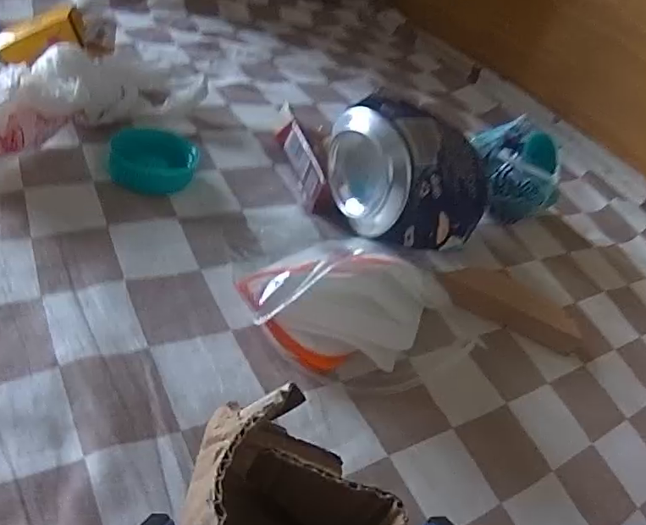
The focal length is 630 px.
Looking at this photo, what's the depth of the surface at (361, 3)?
76.0 cm

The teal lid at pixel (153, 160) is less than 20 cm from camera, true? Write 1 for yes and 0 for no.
0

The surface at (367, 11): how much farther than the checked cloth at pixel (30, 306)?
52.0 cm

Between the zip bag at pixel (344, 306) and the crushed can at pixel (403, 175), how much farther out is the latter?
5.9 cm

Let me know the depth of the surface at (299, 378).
25.5 cm

